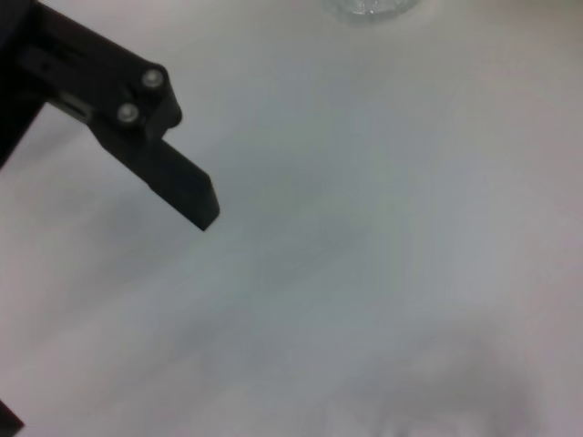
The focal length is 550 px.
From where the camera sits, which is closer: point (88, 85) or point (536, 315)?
point (88, 85)

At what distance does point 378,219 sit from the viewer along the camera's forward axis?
0.767ft

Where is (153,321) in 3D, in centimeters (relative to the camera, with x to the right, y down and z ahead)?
(-6.0, 4.3, 23.1)

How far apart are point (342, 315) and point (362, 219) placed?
1.64 inches

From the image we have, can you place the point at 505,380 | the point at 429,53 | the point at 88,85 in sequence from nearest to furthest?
the point at 88,85 → the point at 505,380 → the point at 429,53

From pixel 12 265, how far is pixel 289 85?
14.9 cm

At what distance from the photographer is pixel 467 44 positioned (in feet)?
0.85

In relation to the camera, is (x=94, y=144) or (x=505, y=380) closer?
(x=505, y=380)

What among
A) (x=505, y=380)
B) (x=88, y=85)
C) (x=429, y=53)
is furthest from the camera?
(x=429, y=53)

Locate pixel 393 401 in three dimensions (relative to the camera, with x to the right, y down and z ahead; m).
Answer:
(0.036, 0.069, 0.209)

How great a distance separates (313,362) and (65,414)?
0.333 feet

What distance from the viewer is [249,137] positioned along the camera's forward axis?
255 mm

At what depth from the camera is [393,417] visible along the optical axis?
8.16 inches

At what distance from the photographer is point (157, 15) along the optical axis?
285 mm

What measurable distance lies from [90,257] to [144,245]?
24 mm

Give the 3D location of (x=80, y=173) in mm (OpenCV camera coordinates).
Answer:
(-101, -22, 259)

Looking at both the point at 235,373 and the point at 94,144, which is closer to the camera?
the point at 235,373

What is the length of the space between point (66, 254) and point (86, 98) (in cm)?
13.8

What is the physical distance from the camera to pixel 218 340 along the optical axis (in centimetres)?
22.5

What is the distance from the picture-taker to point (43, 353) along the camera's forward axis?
232 millimetres

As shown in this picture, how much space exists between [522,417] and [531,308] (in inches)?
1.60

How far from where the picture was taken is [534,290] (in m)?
0.22

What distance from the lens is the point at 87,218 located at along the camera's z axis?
25.1 centimetres
